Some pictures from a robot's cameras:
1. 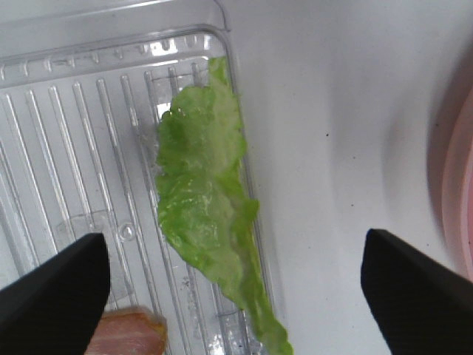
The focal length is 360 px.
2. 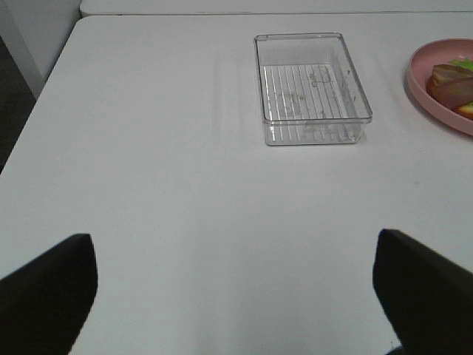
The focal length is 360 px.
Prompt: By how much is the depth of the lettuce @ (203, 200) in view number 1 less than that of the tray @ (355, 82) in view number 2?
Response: 31.7cm

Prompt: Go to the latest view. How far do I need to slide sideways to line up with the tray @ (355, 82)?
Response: 16.6cm to the right

